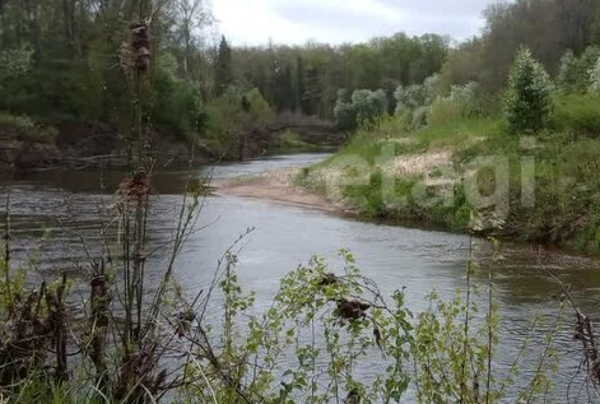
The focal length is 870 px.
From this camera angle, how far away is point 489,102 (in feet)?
109

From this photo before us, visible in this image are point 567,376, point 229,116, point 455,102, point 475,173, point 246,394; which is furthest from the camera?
point 229,116

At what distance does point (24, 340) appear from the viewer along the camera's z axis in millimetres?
5019

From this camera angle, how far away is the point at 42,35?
48721 millimetres

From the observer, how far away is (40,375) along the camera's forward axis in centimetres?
505

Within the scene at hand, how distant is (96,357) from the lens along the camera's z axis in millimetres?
4933

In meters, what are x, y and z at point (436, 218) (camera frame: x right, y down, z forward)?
(3.20, 0.38, 20.23)

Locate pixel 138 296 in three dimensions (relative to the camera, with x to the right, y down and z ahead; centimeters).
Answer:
(-85, 51, 485)

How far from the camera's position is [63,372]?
502cm

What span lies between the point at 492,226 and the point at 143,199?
43.2 feet

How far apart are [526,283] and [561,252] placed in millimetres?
3962

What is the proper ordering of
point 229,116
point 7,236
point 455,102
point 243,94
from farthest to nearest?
point 243,94 → point 229,116 → point 455,102 → point 7,236

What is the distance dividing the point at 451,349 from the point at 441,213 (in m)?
16.6

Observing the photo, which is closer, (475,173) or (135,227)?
(135,227)

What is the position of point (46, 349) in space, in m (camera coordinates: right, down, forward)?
(-1.41, 0.84, 5.18)

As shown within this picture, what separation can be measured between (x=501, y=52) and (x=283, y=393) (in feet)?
134

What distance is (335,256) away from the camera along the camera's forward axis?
1485 cm

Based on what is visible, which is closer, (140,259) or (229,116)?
(140,259)

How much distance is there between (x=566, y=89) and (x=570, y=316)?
2532 centimetres

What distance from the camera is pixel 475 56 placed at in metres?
45.7

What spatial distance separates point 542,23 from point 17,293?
44.8m

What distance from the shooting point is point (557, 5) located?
48.2m

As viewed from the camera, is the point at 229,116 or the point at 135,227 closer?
the point at 135,227
